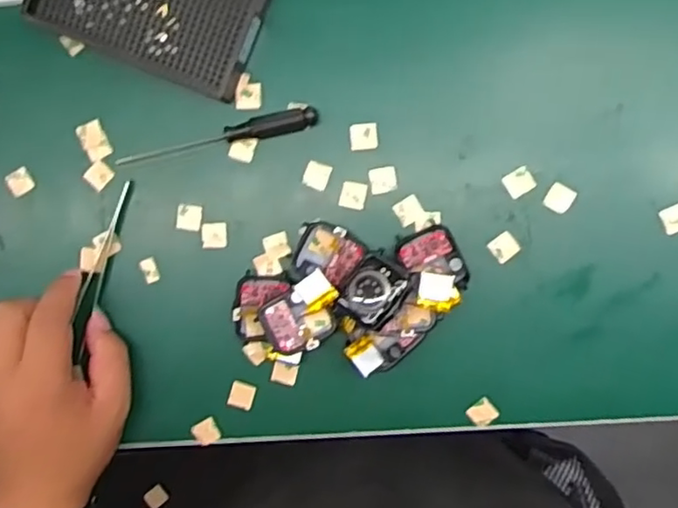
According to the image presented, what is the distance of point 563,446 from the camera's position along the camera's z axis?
1.747 ft

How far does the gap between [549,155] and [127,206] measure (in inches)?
10.73

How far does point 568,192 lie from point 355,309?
152 millimetres

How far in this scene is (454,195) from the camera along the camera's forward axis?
1.340 ft

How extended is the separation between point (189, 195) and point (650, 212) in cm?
29.3

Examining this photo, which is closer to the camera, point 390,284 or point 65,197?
point 390,284

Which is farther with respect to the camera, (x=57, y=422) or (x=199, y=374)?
(x=199, y=374)

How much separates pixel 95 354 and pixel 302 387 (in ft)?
0.439

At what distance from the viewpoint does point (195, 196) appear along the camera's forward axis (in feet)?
1.368

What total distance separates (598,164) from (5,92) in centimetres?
39.0

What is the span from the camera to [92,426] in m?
0.389

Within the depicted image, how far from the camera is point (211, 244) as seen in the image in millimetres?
418

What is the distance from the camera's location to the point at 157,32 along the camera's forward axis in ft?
1.299

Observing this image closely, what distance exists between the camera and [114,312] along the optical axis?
1.390ft

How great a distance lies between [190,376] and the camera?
0.426 m

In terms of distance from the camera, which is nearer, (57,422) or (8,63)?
(57,422)

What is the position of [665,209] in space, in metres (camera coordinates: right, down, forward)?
(0.203, -0.028, 0.402)

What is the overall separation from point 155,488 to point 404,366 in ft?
0.864

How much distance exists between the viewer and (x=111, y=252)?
1.380 feet

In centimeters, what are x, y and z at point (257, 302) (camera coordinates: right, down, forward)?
(-5.2, 3.1, 40.8)

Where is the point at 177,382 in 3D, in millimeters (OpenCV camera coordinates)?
(-108, 86, 428)
